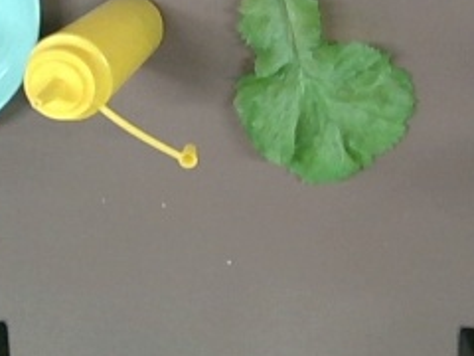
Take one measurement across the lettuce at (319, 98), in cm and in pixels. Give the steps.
Actual span ≈ 14.6 cm
Edge pixels: (237, 9), (375, 159)
Span in the image = √((375 - 237)² + (159 - 9)²) = 204 px
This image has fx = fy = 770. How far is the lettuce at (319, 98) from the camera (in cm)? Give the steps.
Depth = focal length · actual span / span in the image = 770 · 14.6 / 204 = 55.1 cm
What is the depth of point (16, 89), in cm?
55.4
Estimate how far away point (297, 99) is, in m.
0.533
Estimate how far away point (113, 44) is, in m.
0.428
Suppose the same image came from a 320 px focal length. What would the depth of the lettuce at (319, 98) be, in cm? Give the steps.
Depth = focal length · actual span / span in the image = 320 · 14.6 / 204 = 22.9 cm
